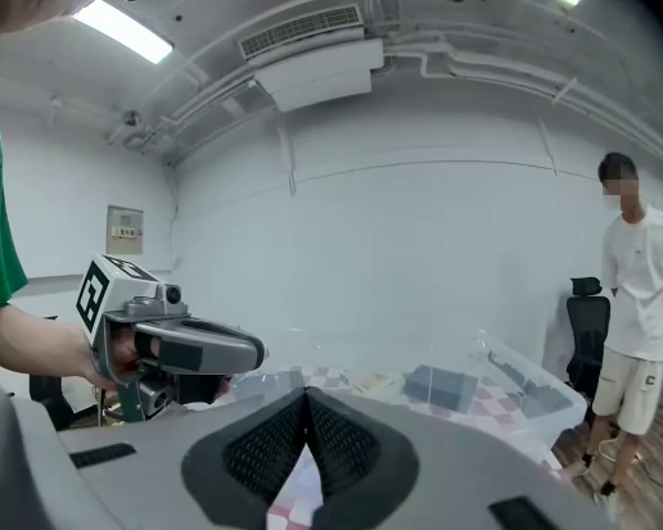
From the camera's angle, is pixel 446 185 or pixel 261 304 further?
pixel 261 304

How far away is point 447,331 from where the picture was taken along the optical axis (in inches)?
57.28

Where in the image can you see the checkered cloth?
(289, 517)

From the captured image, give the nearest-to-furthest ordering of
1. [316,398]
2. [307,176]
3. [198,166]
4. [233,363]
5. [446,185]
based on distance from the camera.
[316,398]
[233,363]
[446,185]
[307,176]
[198,166]

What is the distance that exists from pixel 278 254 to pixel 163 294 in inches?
66.27

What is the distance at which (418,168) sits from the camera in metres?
1.561

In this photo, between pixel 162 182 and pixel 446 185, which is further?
pixel 162 182

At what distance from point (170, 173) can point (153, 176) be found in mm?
269

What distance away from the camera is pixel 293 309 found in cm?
174.3

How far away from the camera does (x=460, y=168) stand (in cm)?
148.2

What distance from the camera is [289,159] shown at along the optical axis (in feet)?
5.924

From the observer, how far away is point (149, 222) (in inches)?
70.57

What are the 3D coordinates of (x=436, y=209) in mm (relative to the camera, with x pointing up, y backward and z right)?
(465, -1520, 856)

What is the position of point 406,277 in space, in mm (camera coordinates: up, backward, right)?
(-94, -1548, 612)

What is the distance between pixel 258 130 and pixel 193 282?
1941 millimetres

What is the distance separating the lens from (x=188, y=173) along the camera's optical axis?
6.896 ft

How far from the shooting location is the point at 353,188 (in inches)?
65.74

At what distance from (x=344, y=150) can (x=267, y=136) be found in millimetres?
868
